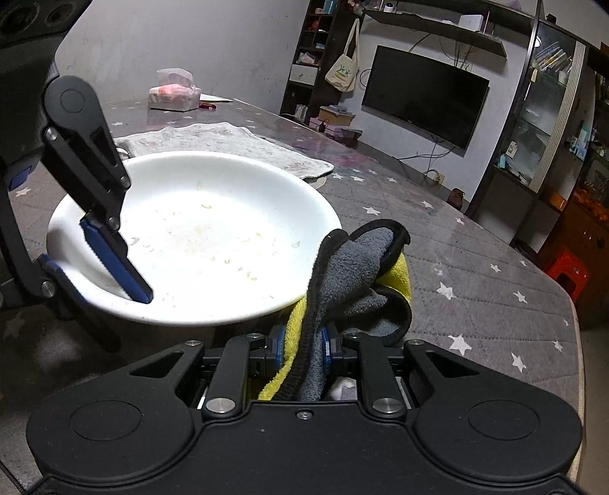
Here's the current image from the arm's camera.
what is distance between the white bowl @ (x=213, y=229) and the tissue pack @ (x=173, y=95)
55.1 cm
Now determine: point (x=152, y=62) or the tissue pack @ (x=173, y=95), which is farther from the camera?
Point (x=152, y=62)
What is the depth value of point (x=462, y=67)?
161.0 cm
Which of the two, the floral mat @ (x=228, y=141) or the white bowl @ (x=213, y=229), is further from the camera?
The floral mat
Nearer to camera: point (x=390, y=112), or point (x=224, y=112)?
Point (x=224, y=112)
